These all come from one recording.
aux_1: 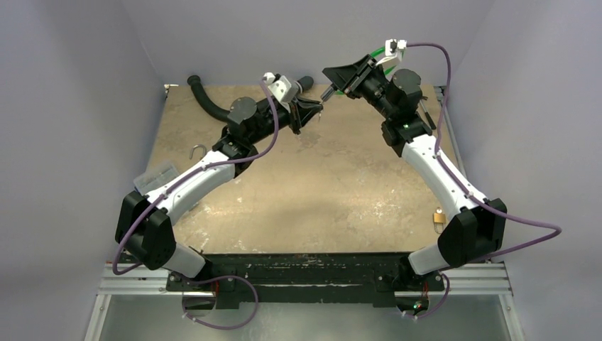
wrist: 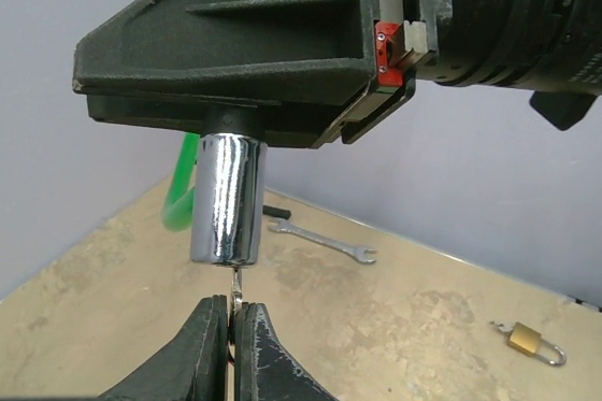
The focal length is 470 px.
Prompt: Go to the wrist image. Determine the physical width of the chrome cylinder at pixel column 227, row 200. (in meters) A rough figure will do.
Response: Approx. 0.02 meters.

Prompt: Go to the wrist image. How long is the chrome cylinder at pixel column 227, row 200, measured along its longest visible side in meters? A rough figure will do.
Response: Approx. 0.04 meters.

